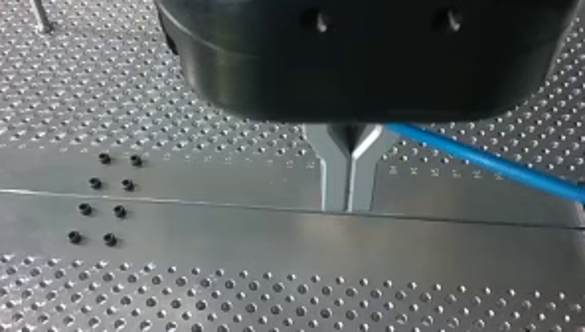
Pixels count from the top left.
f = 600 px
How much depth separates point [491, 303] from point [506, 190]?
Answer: about 7.6 cm
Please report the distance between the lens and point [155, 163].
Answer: about 57.8 cm
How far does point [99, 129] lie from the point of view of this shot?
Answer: about 60.6 cm
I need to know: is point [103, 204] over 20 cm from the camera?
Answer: yes
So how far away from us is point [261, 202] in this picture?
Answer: about 54.9 cm
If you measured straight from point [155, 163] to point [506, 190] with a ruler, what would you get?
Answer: about 33.4 cm
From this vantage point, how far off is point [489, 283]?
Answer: about 49.6 cm
